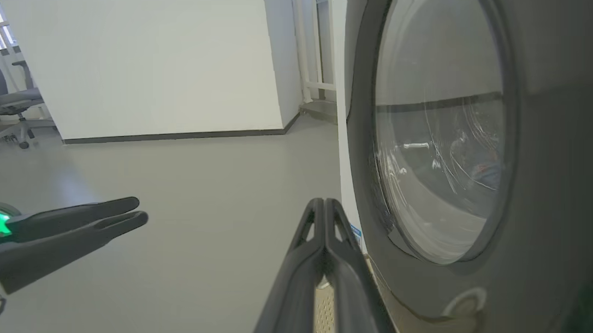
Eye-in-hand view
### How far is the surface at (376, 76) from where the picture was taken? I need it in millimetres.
Roughly 409 mm

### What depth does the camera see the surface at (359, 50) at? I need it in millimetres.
Roughly 414 mm

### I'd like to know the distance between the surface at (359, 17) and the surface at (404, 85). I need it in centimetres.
Roughly 12.7 cm

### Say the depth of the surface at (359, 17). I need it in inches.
Roughly 15.6 in

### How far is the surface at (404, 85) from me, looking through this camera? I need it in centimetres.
Roughly 37.8 cm

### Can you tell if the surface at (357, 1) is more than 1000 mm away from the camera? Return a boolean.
False

